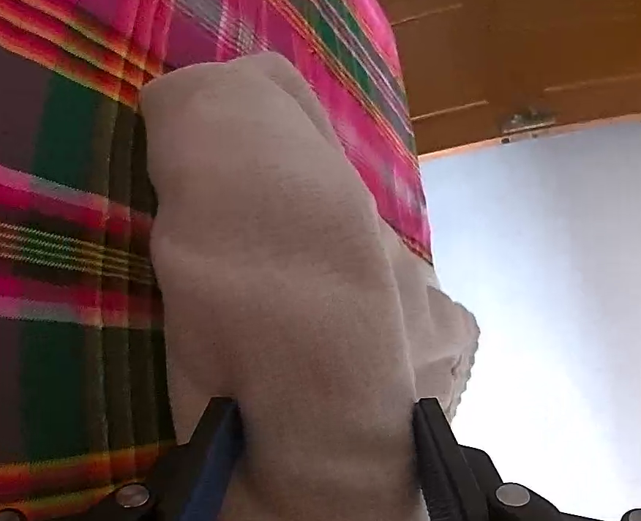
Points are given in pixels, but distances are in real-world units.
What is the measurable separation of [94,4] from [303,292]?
0.13 metres

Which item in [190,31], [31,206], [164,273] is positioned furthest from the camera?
[190,31]

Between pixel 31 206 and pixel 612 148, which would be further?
pixel 612 148

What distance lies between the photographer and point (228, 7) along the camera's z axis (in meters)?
0.21

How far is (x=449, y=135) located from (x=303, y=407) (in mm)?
1392

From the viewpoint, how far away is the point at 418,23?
1.57 meters

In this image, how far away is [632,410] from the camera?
3.992 feet

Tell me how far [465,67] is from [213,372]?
5.137 feet

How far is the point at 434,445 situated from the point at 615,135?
1678 mm

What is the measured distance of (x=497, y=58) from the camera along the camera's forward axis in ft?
4.48

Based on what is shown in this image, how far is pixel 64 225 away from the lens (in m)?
0.11

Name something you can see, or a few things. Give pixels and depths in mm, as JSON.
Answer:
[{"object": "wooden door", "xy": [568, 38], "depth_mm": 1259}]

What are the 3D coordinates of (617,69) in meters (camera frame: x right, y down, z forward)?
(0.960, -0.644, 1.151)

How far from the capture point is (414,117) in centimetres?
144.4

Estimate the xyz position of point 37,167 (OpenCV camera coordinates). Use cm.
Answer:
(-7.9, -2.7, 10.8)

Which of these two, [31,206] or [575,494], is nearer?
[31,206]

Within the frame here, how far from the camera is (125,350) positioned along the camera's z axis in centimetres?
12.7

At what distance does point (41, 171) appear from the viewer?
10.9 cm
